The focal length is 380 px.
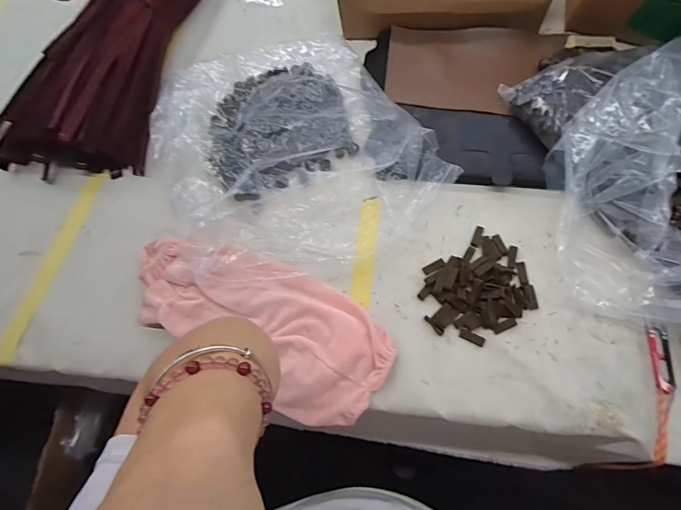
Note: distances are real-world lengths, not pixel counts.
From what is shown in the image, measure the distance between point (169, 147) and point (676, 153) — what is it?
2.043ft

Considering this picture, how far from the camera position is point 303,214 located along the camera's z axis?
1.686 feet

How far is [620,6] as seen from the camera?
530 mm

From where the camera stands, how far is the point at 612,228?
0.439 meters

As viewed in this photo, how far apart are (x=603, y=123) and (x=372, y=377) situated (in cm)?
40.0

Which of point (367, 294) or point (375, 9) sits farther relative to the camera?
point (375, 9)

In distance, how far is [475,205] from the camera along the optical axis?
49.4 centimetres

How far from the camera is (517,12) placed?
0.567m

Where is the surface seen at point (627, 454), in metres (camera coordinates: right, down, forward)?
(0.311, 0.216, 0.384)

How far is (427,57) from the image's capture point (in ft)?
2.020

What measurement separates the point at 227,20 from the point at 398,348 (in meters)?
0.603

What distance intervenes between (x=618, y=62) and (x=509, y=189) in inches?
8.24

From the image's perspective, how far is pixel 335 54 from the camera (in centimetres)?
59.0

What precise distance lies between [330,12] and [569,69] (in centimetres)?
39.5

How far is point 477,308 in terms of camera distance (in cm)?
43.2

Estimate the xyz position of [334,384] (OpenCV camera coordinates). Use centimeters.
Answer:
(-0.5, 13.9, 41.4)

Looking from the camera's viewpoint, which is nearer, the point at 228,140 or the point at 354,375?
the point at 354,375

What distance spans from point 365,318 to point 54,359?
376 millimetres

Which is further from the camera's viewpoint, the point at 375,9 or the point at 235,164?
the point at 375,9

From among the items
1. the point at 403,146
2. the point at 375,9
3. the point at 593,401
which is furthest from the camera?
the point at 375,9

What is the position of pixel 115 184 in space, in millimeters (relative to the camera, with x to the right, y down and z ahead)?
(-299, -95, 555)

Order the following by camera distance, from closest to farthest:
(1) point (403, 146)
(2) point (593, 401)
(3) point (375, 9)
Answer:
(2) point (593, 401) → (1) point (403, 146) → (3) point (375, 9)

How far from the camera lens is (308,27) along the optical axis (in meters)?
0.647
